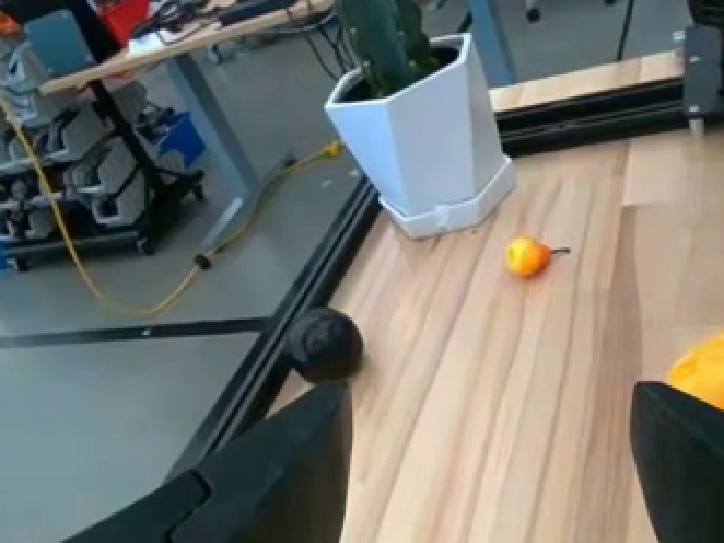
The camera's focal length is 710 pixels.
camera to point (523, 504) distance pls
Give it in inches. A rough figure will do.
15 inches
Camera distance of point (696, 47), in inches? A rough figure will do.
27 inches
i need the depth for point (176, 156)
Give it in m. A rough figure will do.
3.35 meters
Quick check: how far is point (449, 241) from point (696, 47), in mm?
326 millimeters
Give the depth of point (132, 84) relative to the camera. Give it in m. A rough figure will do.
3.19 meters
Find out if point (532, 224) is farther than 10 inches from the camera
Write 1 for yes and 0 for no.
1
